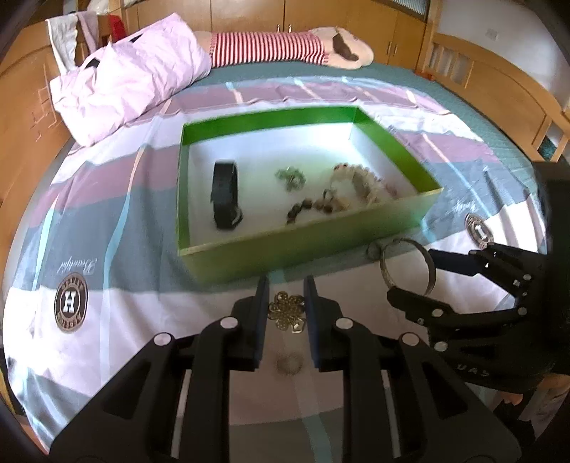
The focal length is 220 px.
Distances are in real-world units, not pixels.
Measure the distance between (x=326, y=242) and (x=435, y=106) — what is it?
0.802m

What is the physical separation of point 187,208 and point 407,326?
258 millimetres

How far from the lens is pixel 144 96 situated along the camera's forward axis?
416 millimetres

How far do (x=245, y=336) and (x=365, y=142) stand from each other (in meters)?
0.341

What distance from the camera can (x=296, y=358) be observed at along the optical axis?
0.550ft

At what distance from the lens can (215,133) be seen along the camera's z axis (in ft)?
0.925

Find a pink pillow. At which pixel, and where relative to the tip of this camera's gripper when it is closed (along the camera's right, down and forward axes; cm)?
(132, 75), offset (-40.2, -43.3, 23.3)

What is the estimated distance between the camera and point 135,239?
22.6cm

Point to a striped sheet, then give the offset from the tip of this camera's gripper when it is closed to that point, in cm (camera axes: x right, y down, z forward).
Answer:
(107, 303), offset (-20.0, 5.2, 4.5)

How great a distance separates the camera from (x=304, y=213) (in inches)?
10.36

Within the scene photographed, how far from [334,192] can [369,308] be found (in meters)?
0.140

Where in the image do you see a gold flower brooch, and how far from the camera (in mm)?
[286, 311], 130 mm

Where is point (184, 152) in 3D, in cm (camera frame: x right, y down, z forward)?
(-12.1, -8.9, 23.3)

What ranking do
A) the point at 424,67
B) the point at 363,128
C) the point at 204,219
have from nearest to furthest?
the point at 204,219
the point at 363,128
the point at 424,67

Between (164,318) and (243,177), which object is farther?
(243,177)

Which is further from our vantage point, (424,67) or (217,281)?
(424,67)

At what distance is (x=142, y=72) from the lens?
37.8 cm

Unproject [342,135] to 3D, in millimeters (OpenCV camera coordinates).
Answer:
(100, -159, 353)

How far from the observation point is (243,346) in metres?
0.070

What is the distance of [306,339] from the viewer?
0.178 m

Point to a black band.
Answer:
(225, 194)

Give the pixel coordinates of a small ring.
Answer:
(289, 364)

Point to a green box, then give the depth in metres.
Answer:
(285, 249), 0.187 metres
